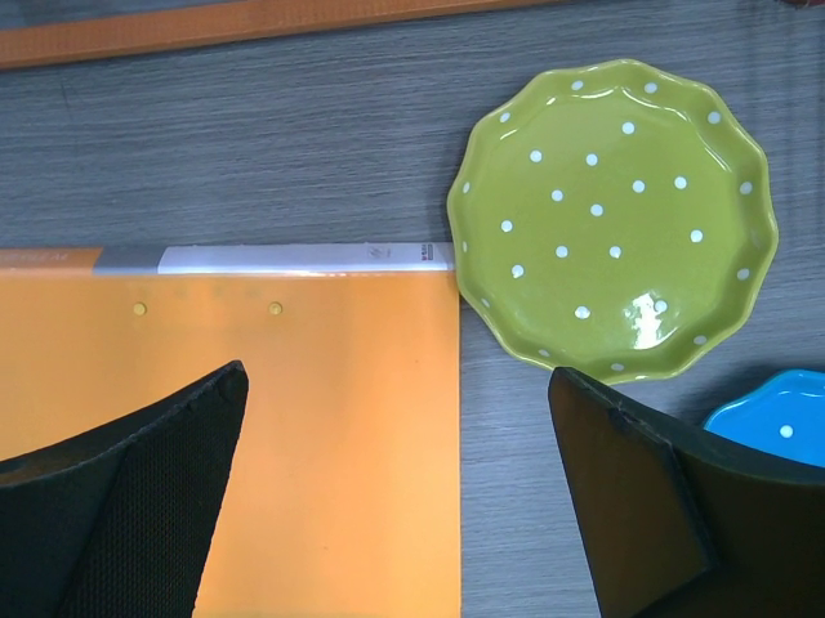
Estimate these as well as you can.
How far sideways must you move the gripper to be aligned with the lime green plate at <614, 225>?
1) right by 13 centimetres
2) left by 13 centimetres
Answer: 1
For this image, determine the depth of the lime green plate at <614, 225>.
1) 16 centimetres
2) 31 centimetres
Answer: 2
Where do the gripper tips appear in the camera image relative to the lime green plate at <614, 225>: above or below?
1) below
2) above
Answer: 1
